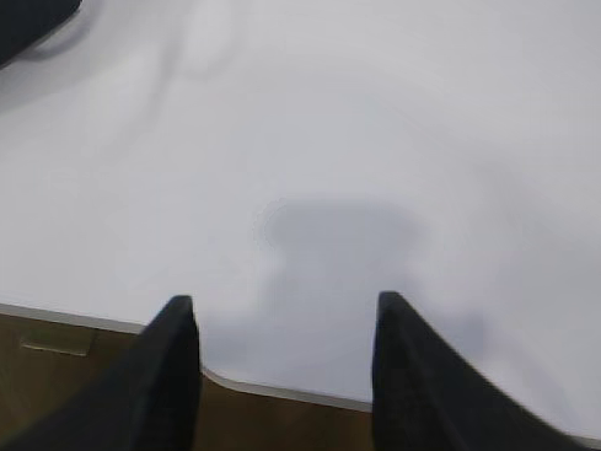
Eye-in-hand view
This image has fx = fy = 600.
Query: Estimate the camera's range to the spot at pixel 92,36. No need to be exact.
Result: It's about 19 in away.
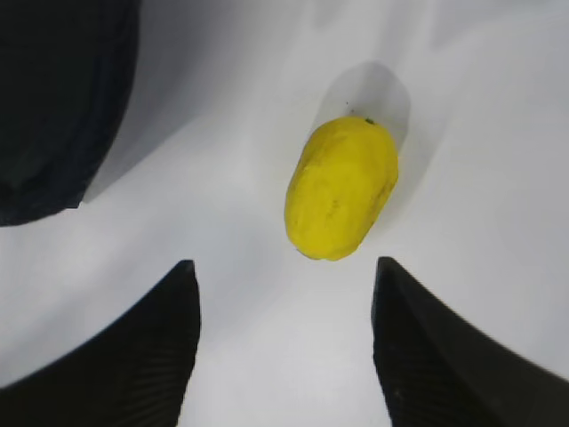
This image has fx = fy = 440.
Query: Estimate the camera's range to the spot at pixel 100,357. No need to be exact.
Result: It's about 3 in away.
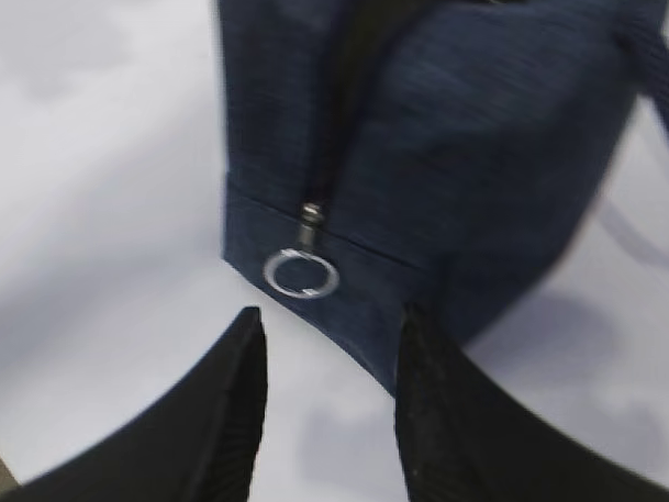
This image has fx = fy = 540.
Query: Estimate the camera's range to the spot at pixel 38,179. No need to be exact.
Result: It's about 13 in away.
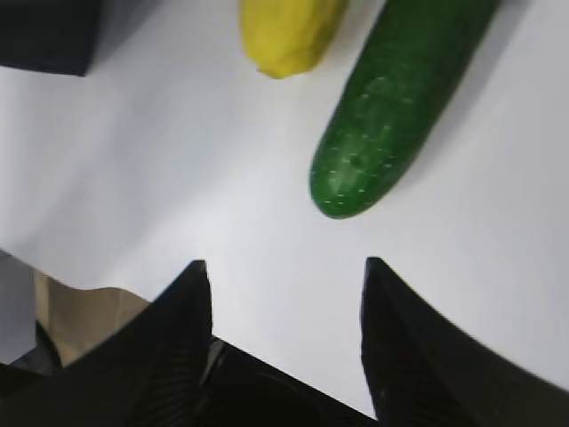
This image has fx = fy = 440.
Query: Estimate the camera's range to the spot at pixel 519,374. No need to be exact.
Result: It's about 3 in away.
